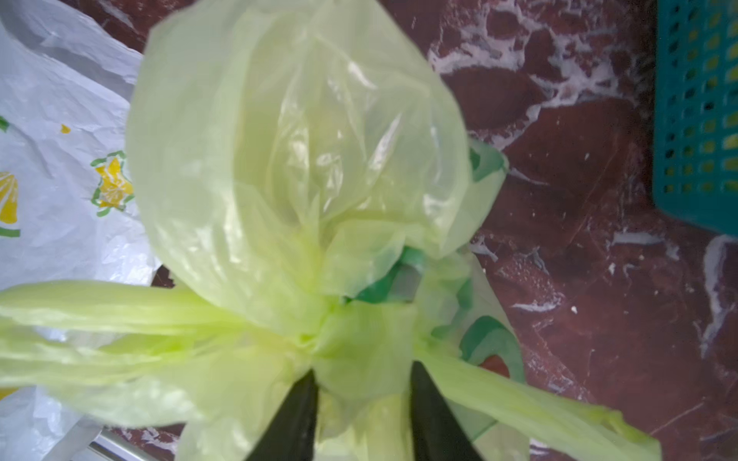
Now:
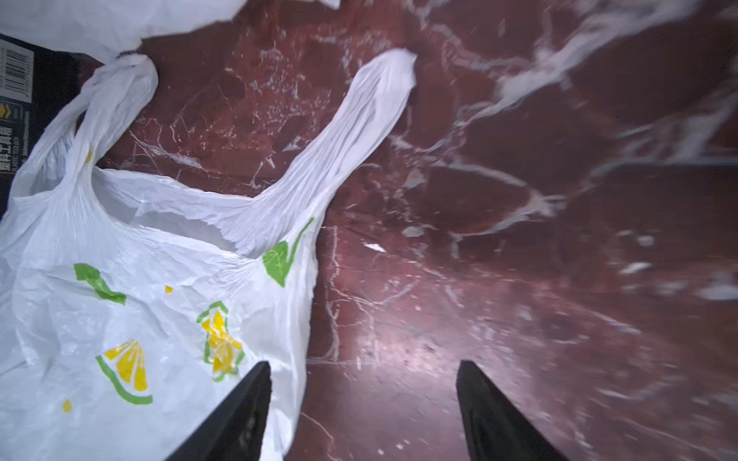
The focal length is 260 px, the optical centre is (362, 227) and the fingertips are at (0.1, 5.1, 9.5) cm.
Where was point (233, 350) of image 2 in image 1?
[123, 194]
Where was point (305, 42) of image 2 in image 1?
out of view
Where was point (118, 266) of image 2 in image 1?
[8, 90]
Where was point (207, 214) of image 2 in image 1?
[126, 72]
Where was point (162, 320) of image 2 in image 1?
[49, 162]
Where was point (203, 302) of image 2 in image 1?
[102, 150]
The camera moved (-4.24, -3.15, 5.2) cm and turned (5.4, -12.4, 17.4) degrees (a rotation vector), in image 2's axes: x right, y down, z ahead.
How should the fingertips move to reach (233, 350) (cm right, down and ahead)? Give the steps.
Match in image 1: (123, 194)
Lens distortion: small, but non-square pixels can throw off triangulation
Depth by eye ≈ 16.6 cm
Right of the camera ≈ -8.3 cm
Down from the camera ≈ 7.4 cm
From the fingertips = (right, down, depth) - fingertips = (-8.3, 7.4, 16.6) - (0.1, 5.1, 9.5) = (-8.4, 2.3, 7.1) cm
If I closed now, would that point be between the fingertips? no
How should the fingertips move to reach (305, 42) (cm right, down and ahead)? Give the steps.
Match in image 1: out of view, so can't triangulate
Depth by eye ≈ 18.6 cm
Right of the camera ≈ -4.1 cm
Down from the camera ≈ -12.4 cm
From the fingertips = (right, down, depth) - fingertips = (-4.1, -12.4, 18.6) - (0.1, 5.1, 9.5) = (-4.2, -17.5, 9.1) cm
If I closed now, would that point be between the fingertips? no
